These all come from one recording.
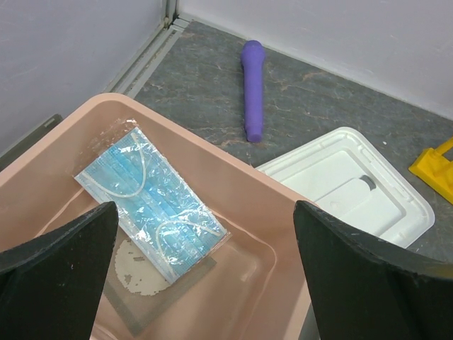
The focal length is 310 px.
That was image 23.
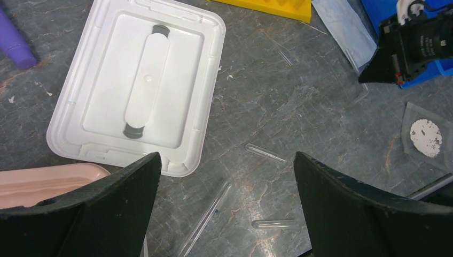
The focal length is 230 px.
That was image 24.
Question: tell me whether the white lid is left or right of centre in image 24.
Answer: Left.

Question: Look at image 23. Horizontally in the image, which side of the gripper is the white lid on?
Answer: Right.

